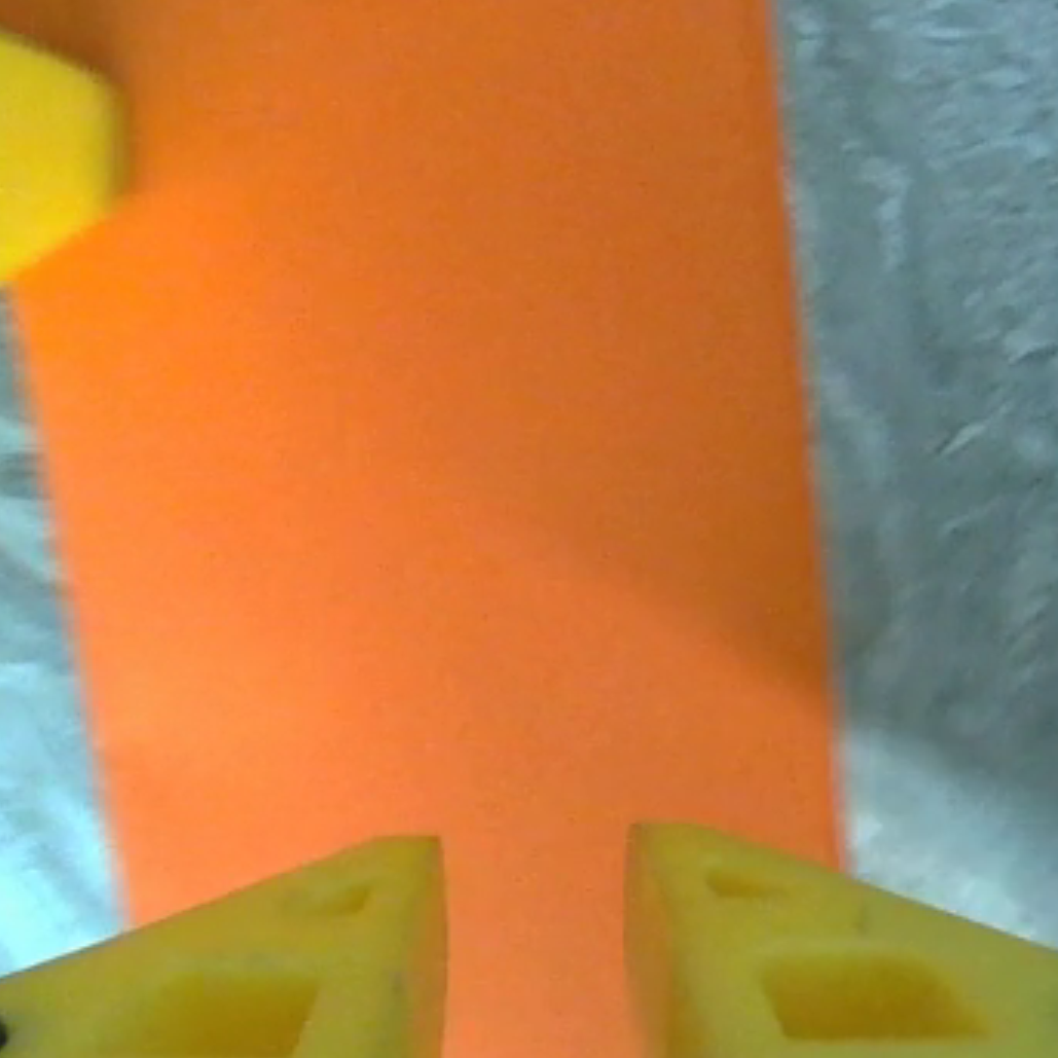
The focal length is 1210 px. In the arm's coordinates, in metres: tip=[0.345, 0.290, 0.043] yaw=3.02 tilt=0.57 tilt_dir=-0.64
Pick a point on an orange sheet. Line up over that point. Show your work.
Orange sheet: pixel (417, 399)
Going straight down, the gripper lands at: (678, 751)
Error right in the picture ≈ -0.027 m
Error up in the picture ≈ 0.034 m
Picture right, in the arm's axes = (cos(yaw), sin(yaw)) = (cos(3.02), sin(3.02)) = (-0.993, 0.121)
Picture up, in the arm's axes = (-sin(yaw), cos(yaw)) = (-0.121, -0.993)
Move = error right · picture right + error up · picture up = -0.027 · (-0.993, 0.121) + 0.034 · (-0.121, -0.993) = (0.023, -0.037) m
Goal = tip + move = (0.345, 0.290) + (0.023, -0.037) = (0.368, 0.253) m
Length of the move = √(0.023² + (-0.037)²) = 0.044 m
Lined up already (within 0.02 m)? 0.044 ≥ 0.02, so no
